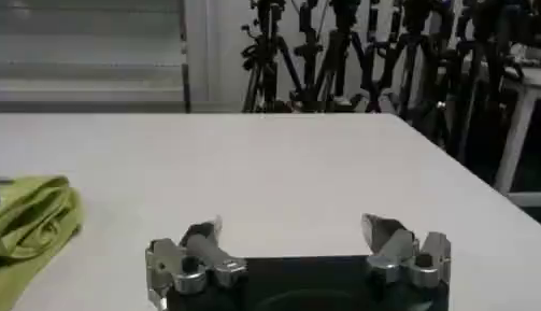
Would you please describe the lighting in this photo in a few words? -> Rather dim and muted
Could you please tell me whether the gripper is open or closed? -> The gripper is open, with its two fingers held well apart.
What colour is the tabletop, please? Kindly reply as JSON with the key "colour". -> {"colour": "white"}
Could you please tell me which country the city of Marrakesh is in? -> Morocco
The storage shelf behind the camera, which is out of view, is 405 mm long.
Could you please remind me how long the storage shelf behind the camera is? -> The storage shelf is 405 mm long.
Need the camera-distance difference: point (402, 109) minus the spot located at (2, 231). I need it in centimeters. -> 97.6 centimeters
